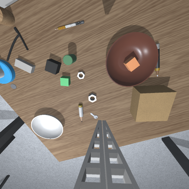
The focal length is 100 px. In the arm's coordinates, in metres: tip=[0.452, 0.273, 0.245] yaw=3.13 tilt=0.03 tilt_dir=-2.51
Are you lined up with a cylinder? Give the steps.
Cylinder: pixel (69, 59)
Going straight down, the gripper lands at: (97, 70)
Gap right in the picture ≈ -0.085 m
Gap up in the picture ≈ 0.044 m
Picture right, in the arm's axes = (cos(yaw), sin(yaw)) = (cos(3.13), sin(3.13)) = (-1.000, 0.012)
Picture up, in the arm's axes = (-sin(yaw), cos(yaw)) = (-0.012, -1.000)
Move = gap right × picture right + gap up × picture up = -0.085 × (-1.000, 0.012) + 0.044 × (-0.012, -1.000) = (0.084, -0.045) m
Target = tip + move = (0.452, 0.273) + (0.084, -0.045) = (0.536, 0.228) m
Distance to move = √(0.084² + (-0.045)²) = 0.095 m
Lined up (within 0.02 m)? 0.095 ≥ 0.02, so no
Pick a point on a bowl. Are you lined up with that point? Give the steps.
Bowl: pixel (128, 49)
Going straight down, the gripper lands at: (97, 70)
Gap right in the picture ≈ 0.107 m
Gap up in the picture ≈ 0.072 m
Picture right, in the arm's axes = (cos(yaw), sin(yaw)) = (cos(3.13), sin(3.13)) = (-1.000, 0.012)
Picture up, in the arm's axes = (-sin(yaw), cos(yaw)) = (-0.012, -1.000)
Move = gap right × picture right + gap up × picture up = 0.107 × (-1.000, 0.012) + 0.072 × (-0.012, -1.000) = (-0.108, -0.071) m
Target = tip + move = (0.452, 0.273) + (-0.108, -0.071) = (0.344, 0.202) m
Distance to move = √((-0.108)² + (-0.071)²) = 0.129 m
Lined up (within 0.02 m)? 0.129 ≥ 0.02, so no
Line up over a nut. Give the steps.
Nut: pixel (79, 76)
Going straight down, the gripper lands at: (97, 70)
Gap right in the picture ≈ -0.068 m
Gap up in the picture ≈ -0.024 m
Picture right, in the arm's axes = (cos(yaw), sin(yaw)) = (cos(3.13), sin(3.13)) = (-1.000, 0.012)
Picture up, in the arm's axes = (-sin(yaw), cos(yaw)) = (-0.012, -1.000)
Move = gap right × picture right + gap up × picture up = -0.068 × (-1.000, 0.012) + (-0.024) × (-0.012, -1.000) = (0.068, 0.023) m
Target = tip + move = (0.452, 0.273) + (0.068, 0.023) = (0.520, 0.296) m
Distance to move = √(0.068² + 0.023²) = 0.072 m
Lined up already (within 0.02 m)? 0.072 ≥ 0.02, so no
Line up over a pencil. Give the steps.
Pencil: pixel (70, 25)
Going straight down, the gripper lands at: (97, 70)
Gap right in the picture ≈ -0.089 m
Gap up in the picture ≈ 0.140 m
Picture right, in the arm's axes = (cos(yaw), sin(yaw)) = (cos(3.13), sin(3.13)) = (-1.000, 0.012)
Picture up, in the arm's axes = (-sin(yaw), cos(yaw)) = (-0.012, -1.000)
Move = gap right × picture right + gap up × picture up = -0.089 × (-1.000, 0.012) + 0.140 × (-0.012, -1.000) = (0.087, -0.141) m
Target = tip + move = (0.452, 0.273) + (0.087, -0.141) = (0.539, 0.132) m
Distance to move = √(0.087² + (-0.141)²) = 0.166 m
Lined up already (within 0.02 m)? 0.166 ≥ 0.02, so no
